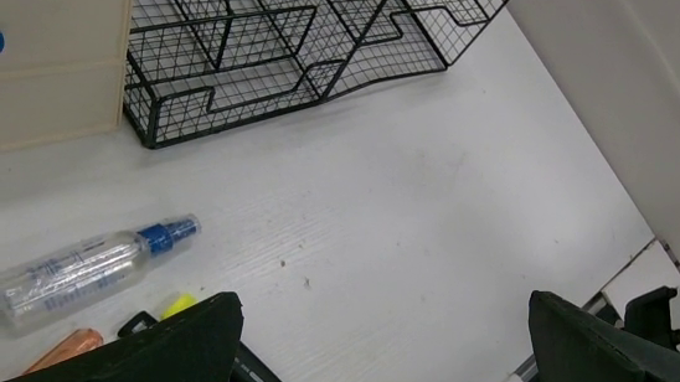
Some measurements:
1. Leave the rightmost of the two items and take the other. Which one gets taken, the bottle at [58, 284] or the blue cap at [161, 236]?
The bottle.
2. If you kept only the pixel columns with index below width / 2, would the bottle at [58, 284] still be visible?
Yes.
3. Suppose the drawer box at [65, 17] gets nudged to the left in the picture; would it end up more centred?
No.
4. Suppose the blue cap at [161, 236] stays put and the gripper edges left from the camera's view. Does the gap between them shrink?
Yes.
